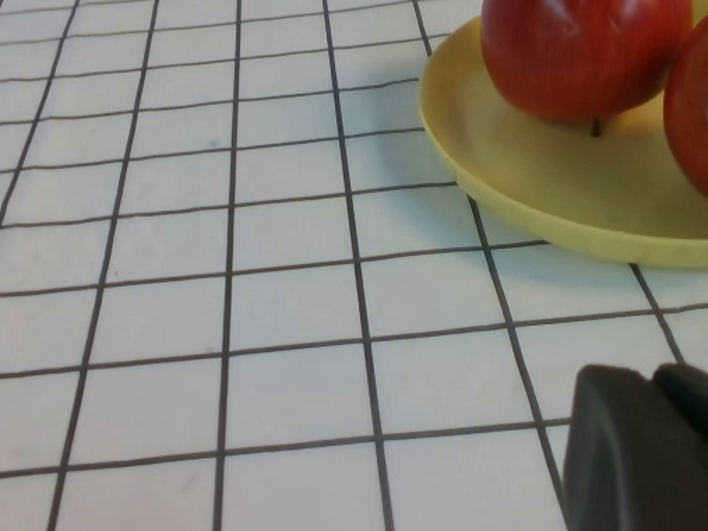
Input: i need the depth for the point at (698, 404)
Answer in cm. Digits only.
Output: 9.8
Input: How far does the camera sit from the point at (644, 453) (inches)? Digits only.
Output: 3.6
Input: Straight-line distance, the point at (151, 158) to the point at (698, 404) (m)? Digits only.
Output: 0.310
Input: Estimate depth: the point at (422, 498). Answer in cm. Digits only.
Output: 24.2
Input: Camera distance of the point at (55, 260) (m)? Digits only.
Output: 0.328
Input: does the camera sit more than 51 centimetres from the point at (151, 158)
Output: No
